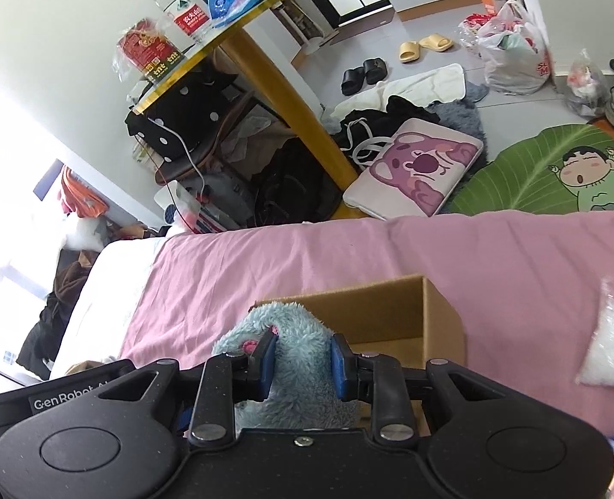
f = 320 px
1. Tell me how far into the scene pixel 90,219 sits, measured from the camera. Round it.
180 cm or so.
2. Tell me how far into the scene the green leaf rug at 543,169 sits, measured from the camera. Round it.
68 cm or so.
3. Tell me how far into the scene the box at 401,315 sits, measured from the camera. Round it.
22 cm or so.
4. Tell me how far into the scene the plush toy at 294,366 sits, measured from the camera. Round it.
13 cm or so.
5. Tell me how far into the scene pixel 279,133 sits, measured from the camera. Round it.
133 cm or so.
